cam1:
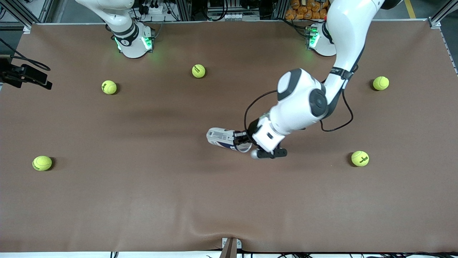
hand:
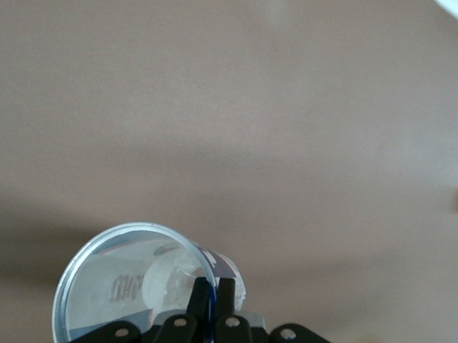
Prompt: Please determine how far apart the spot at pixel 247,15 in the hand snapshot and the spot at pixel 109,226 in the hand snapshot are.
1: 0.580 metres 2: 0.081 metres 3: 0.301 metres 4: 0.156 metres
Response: 3: 0.301 metres

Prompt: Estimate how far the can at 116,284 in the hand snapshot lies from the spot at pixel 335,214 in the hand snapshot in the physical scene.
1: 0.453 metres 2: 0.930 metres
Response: 1: 0.453 metres

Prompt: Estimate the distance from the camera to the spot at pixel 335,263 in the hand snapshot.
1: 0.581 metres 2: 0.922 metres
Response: 1: 0.581 metres

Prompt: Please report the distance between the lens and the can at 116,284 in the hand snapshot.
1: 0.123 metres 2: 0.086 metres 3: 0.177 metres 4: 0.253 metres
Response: 3: 0.177 metres

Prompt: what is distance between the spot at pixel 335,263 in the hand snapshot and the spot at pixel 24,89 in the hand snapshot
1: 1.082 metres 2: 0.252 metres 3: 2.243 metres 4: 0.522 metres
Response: 4: 0.522 metres

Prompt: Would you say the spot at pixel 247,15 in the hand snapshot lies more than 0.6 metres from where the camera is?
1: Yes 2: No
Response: 2: No

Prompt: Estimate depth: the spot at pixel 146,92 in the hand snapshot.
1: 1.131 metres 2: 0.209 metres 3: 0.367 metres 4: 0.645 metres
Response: 3: 0.367 metres

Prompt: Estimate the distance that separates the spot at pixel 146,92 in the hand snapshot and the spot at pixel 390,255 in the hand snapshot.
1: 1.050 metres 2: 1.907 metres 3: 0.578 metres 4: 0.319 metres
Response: 3: 0.578 metres

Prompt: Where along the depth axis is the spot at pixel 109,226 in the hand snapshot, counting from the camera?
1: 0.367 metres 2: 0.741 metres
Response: 1: 0.367 metres

